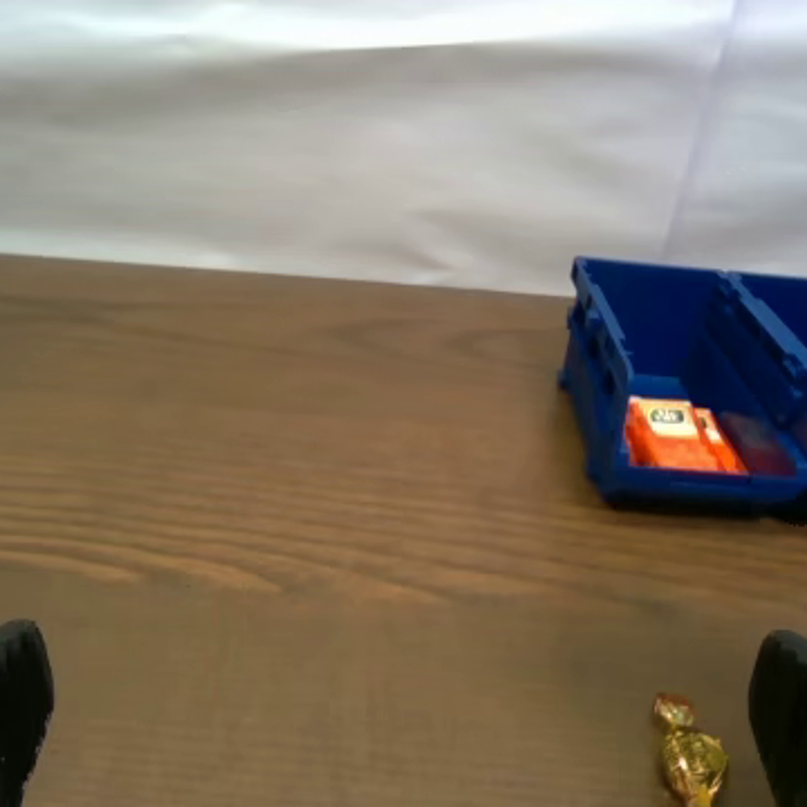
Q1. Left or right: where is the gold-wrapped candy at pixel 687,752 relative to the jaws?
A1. right

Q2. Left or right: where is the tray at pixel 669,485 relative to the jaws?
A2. right

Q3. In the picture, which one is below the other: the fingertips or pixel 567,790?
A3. Pixel 567,790

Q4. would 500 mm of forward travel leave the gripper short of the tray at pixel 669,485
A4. No

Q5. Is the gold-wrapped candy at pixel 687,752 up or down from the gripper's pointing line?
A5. down

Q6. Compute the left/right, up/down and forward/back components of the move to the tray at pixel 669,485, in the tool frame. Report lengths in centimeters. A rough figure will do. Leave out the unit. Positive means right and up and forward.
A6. 13, -12, 25

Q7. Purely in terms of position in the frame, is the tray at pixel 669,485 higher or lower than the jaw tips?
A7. Higher

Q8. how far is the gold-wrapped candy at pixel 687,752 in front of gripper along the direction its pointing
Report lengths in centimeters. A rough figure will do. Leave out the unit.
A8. 11

